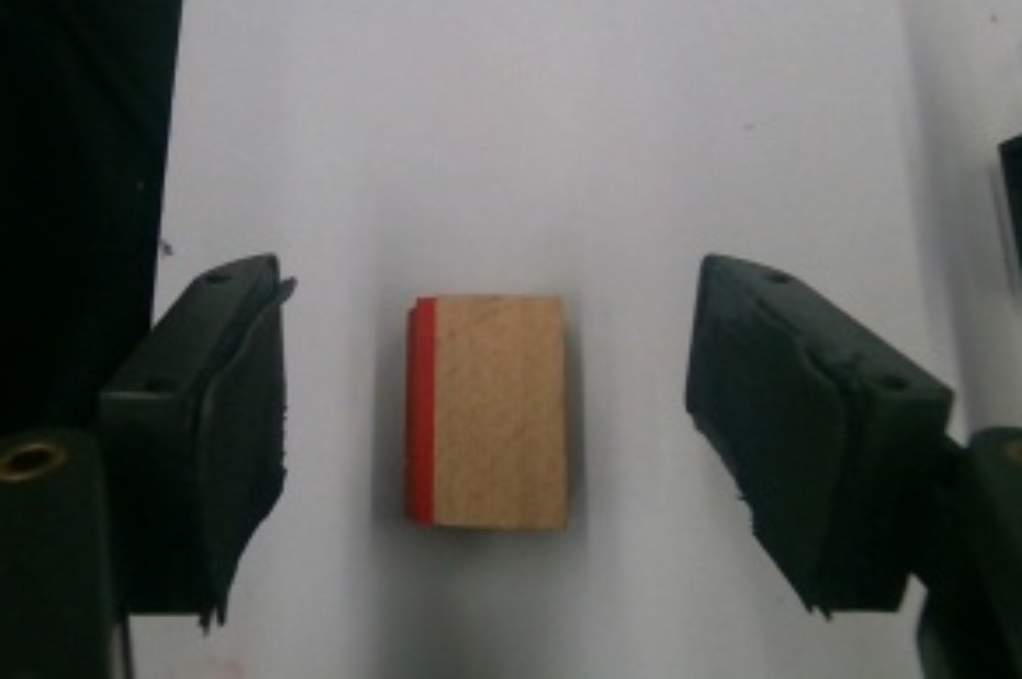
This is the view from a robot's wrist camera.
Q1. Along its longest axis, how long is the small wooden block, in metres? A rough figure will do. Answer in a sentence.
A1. A ruler laid along the small wooden block would read about 0.04 meters.

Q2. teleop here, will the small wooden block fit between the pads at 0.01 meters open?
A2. nope

